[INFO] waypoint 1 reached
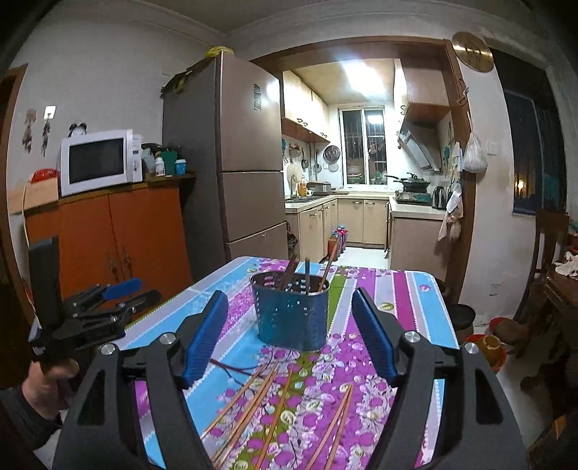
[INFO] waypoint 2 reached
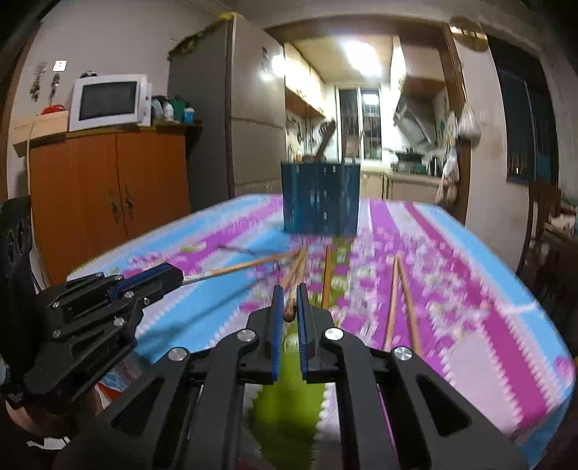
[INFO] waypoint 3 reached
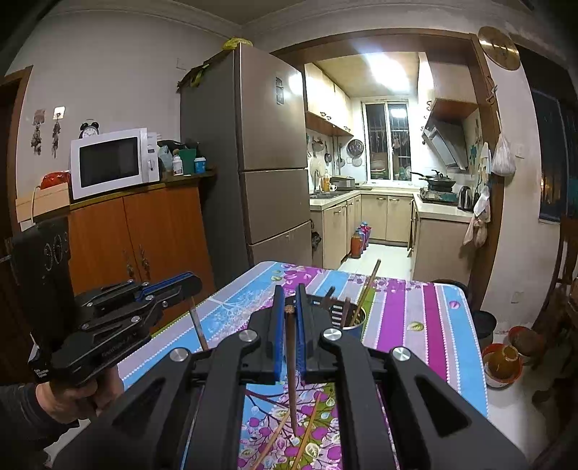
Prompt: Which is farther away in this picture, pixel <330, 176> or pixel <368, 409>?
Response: Pixel <330, 176>.

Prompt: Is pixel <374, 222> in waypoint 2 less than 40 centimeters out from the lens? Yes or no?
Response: No.

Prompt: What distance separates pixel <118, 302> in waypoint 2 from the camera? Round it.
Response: 10 centimeters.

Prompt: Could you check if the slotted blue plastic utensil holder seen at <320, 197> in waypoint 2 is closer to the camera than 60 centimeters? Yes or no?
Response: Yes.

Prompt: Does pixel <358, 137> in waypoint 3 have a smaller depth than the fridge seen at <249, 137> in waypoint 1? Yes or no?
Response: No.

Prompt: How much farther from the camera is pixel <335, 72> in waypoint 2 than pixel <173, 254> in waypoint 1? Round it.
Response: 158 centimeters.

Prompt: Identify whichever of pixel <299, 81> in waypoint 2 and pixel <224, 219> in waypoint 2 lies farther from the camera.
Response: Pixel <299, 81> in waypoint 2.

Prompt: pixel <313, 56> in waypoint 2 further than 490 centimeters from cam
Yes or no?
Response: No.

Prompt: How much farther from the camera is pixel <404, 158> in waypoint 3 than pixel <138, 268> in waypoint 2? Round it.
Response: 275 centimeters.

